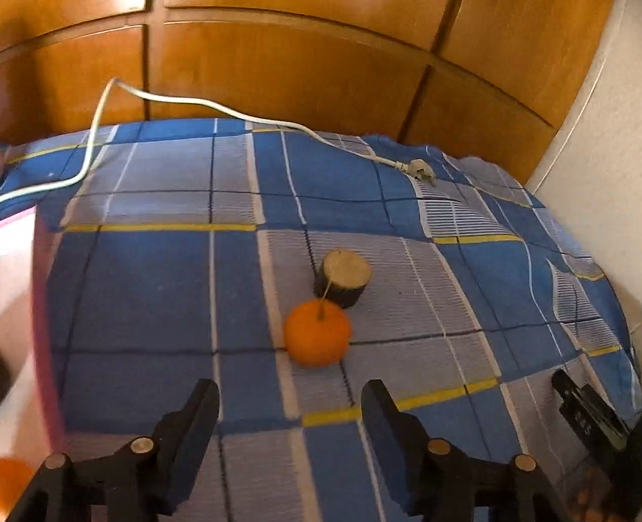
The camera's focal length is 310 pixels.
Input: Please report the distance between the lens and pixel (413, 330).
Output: 21.6cm
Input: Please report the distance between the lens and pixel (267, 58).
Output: 33.1cm
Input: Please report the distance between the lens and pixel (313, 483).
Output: 12.6cm
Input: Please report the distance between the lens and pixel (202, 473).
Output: 11.5cm
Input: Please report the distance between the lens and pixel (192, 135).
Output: 31.4cm
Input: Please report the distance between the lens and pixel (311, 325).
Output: 16.1cm
